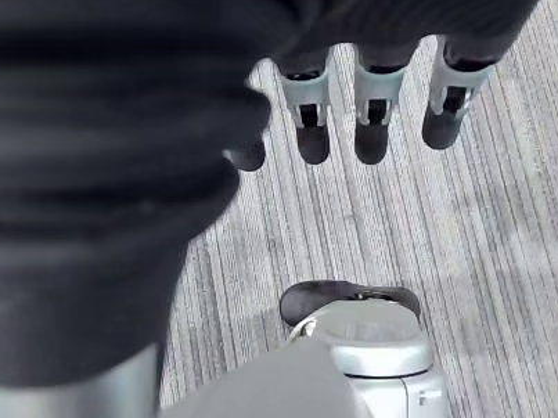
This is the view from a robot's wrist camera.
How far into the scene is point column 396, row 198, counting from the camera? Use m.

0.595

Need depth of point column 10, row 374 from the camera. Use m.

0.067

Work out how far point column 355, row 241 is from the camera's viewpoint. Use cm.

59.9

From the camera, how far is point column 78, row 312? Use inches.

2.5

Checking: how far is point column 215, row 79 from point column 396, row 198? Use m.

0.562

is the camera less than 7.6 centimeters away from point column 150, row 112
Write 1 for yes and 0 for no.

1

